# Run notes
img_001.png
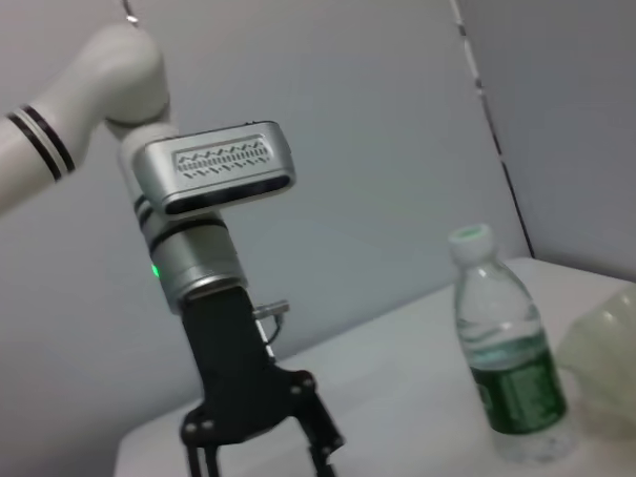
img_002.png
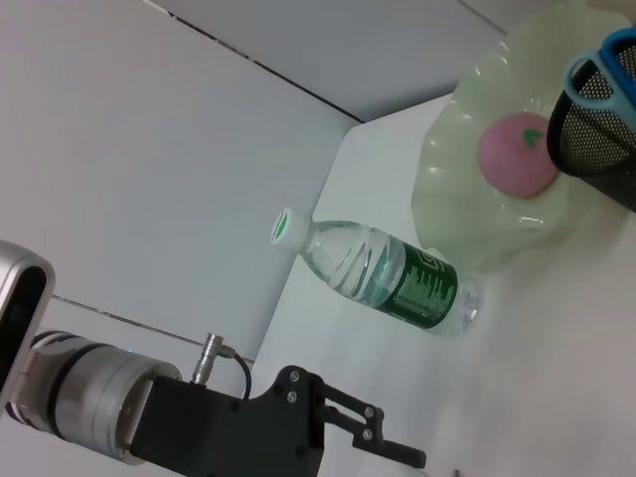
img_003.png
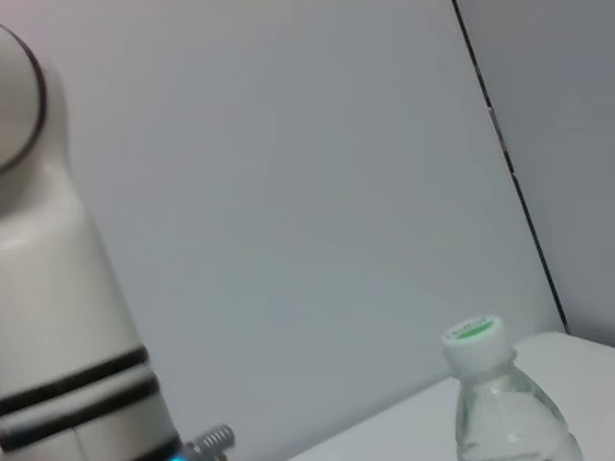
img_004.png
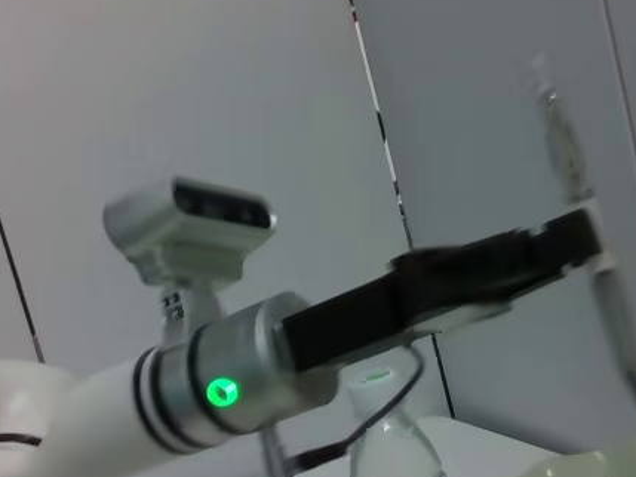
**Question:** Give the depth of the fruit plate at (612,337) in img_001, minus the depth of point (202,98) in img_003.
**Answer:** -28.4cm

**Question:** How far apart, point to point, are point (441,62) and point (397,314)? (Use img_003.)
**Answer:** 24.0cm

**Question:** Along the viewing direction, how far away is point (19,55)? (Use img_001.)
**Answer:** 76.1cm

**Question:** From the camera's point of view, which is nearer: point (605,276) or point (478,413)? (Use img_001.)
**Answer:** point (478,413)

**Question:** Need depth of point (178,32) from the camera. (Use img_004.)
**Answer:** 90.8cm

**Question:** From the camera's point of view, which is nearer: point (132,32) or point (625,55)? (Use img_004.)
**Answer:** point (625,55)

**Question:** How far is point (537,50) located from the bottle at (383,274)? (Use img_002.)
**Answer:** 22.3cm

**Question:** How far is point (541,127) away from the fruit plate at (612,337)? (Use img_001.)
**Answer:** 32.9cm

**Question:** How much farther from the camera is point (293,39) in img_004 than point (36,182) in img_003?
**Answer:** 58.0cm

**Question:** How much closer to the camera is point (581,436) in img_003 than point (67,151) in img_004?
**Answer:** 21.7cm

